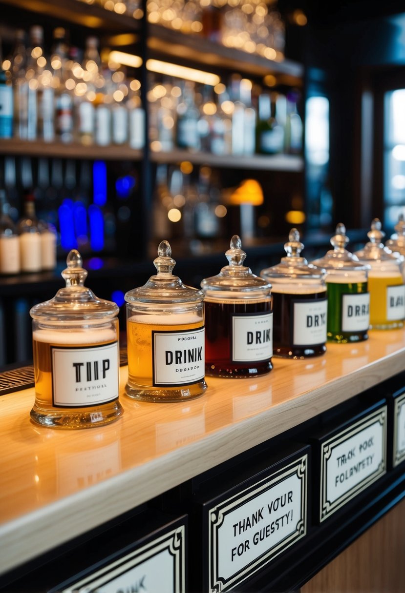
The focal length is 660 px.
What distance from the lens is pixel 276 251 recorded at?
134 inches

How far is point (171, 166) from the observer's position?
3.38 m

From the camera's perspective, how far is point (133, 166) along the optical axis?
2.77m

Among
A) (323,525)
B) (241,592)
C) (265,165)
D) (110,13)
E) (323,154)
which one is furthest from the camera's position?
(323,154)

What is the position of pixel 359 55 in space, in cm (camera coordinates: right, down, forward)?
(100, -155, 421)

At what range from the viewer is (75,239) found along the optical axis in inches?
108

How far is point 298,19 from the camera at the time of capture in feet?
12.4

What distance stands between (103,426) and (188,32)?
270cm

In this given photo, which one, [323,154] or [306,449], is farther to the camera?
[323,154]

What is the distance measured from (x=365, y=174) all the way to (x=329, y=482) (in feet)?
12.3

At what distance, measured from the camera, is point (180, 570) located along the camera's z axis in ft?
2.40

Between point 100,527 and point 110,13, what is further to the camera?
point 110,13

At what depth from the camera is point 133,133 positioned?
2.65 meters

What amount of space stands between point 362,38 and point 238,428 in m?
3.94

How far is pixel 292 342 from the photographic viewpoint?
42.3 inches

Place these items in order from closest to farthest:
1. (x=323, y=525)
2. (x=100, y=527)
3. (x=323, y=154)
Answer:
(x=100, y=527)
(x=323, y=525)
(x=323, y=154)

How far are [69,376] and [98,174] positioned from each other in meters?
2.30

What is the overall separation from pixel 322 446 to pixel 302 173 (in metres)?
2.97

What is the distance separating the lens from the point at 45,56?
2561mm

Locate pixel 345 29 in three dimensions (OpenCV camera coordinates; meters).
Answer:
(0.89, -1.66, 4.07)

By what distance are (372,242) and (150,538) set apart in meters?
0.85

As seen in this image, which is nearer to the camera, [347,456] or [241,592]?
[241,592]

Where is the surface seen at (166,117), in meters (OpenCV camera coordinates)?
(-0.16, -0.81, 2.97)
